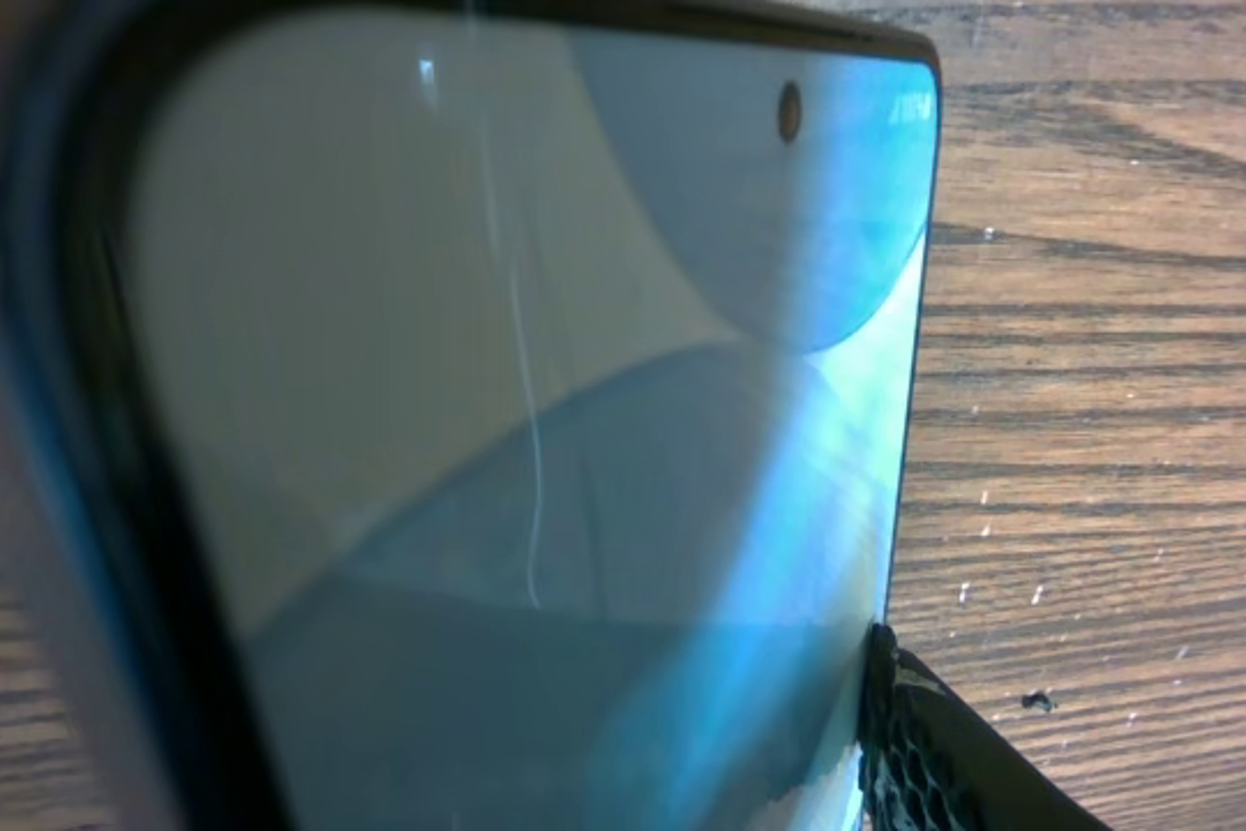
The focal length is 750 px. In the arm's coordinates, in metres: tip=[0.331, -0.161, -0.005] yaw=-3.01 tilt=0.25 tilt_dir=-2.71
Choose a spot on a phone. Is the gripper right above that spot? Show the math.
Phone: pixel (464, 261)
Where the gripper would land: (723, 683)
Gap right in the picture ≈ -0.025 m
Gap up in the picture ≈ 0.054 m
Picture right, in the arm's axes = (cos(yaw), sin(yaw)) = (cos(-3.01), sin(-3.01)) = (-0.991, -0.131)
Picture up, in the arm's axes = (-sin(yaw), cos(yaw)) = (0.131, -0.991)
Move = gap right · picture right + gap up · picture up = -0.025 · (-0.991, -0.131) + 0.054 · (0.131, -0.991) = (0.032, -0.050) m
New position = tip + move = (0.331, -0.161) + (0.032, -0.050) = (0.363, -0.211) m
Length of the move = √(0.032² + (-0.050)²) = 0.059 m
Lined up (within 0.02 m)? 0.059 ≥ 0.02, so no
